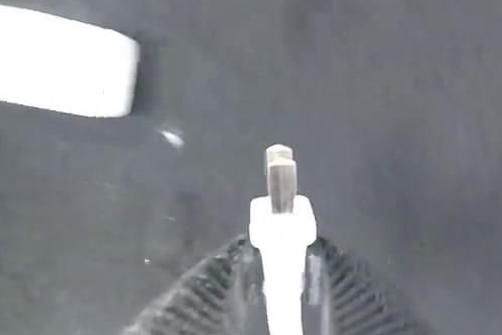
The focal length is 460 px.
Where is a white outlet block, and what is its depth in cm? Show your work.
Position in the image: (57, 74)
Edge pixels: (52, 111), (69, 19)
Span in the image = √((69 − 52)² + (111 − 19)²) = 94 px
True span ≈ 3.1 cm
Distance = focal length × true span / span in the image = 460 × 3.1 / 94 = 15.2 cm
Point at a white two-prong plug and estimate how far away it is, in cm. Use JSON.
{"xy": [280, 243], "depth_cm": 11.8}
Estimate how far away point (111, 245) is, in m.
0.187
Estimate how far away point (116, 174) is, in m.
0.181
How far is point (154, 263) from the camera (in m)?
0.190
